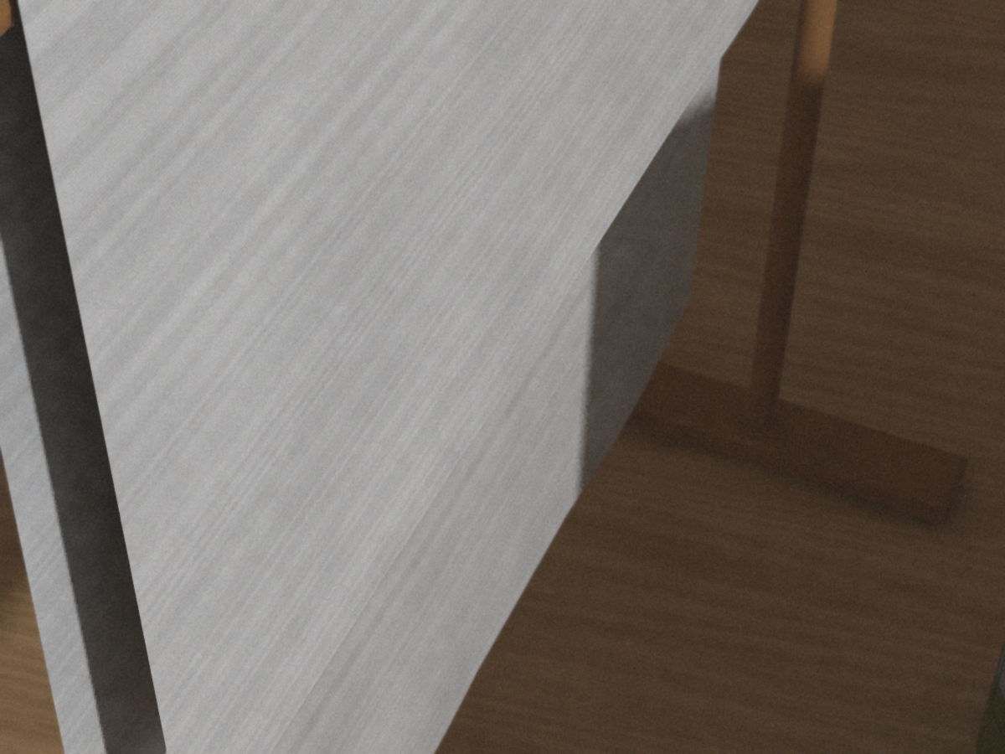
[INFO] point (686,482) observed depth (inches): 31.8
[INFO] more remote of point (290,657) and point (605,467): point (605,467)
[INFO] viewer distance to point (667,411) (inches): 32.3
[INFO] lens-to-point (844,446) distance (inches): 31.8
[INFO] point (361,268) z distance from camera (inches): 13.9
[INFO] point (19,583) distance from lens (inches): 30.2
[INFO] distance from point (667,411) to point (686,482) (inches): 1.2
